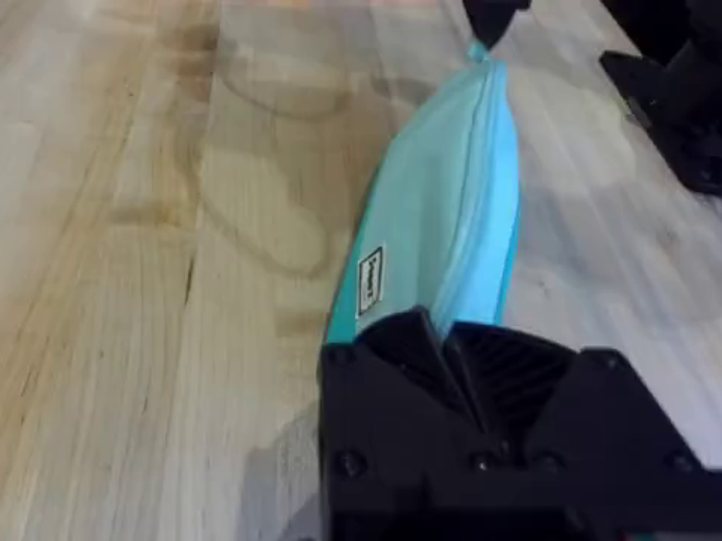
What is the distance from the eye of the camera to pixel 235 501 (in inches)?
8.54

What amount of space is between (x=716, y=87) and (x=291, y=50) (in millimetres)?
357

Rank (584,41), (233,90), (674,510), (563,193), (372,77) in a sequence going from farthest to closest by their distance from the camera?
(584,41) → (372,77) → (563,193) → (233,90) → (674,510)

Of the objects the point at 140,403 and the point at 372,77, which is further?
the point at 372,77

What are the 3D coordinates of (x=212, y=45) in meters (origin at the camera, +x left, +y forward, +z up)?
(0.114, 0.414, 0.173)

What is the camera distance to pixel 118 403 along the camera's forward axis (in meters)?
0.226

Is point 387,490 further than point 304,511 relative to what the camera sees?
No

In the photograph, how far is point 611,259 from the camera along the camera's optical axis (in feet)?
1.262

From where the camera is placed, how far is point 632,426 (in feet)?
0.374

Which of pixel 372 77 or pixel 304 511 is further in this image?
pixel 372 77

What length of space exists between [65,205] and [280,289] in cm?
12.5

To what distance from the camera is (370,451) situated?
0.108 meters

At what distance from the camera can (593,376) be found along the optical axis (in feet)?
0.427

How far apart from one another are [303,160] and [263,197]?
0.048 metres

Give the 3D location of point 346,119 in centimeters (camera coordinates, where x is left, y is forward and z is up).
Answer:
(1.1, 40.2, 11.0)

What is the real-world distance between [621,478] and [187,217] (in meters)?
0.257

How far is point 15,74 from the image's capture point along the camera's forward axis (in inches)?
13.16

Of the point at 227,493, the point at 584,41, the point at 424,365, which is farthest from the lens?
the point at 584,41

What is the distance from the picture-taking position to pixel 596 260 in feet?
1.244

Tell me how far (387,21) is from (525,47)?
0.147 meters

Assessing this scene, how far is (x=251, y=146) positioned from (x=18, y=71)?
158 millimetres

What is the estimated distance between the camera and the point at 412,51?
494 millimetres

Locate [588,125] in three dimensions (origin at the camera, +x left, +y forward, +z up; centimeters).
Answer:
(-19.5, 49.4, 12.5)
